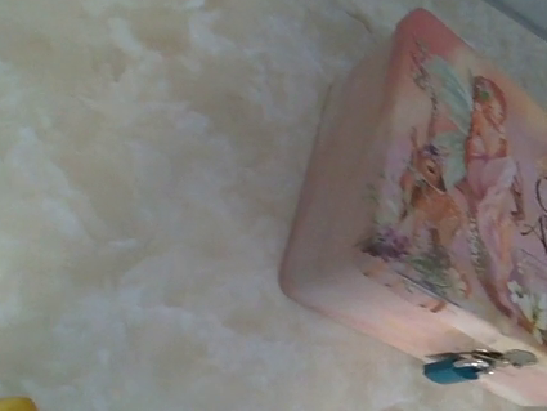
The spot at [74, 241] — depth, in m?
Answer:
0.243 metres.
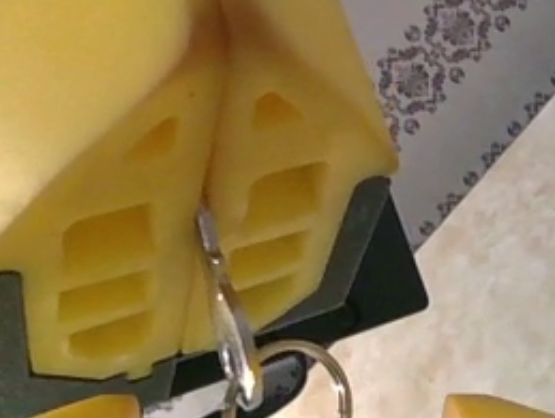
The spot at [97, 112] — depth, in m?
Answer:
0.075 metres.
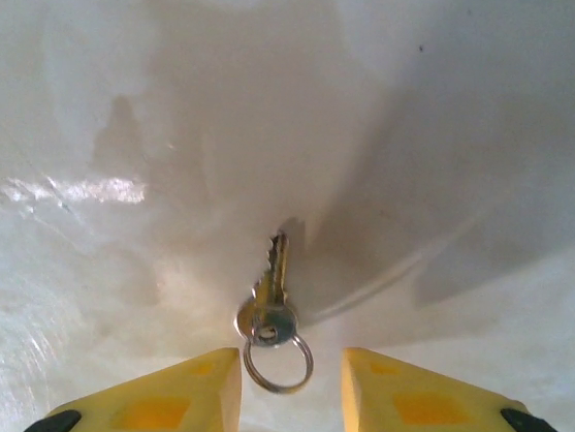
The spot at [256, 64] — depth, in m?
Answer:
0.065 metres.
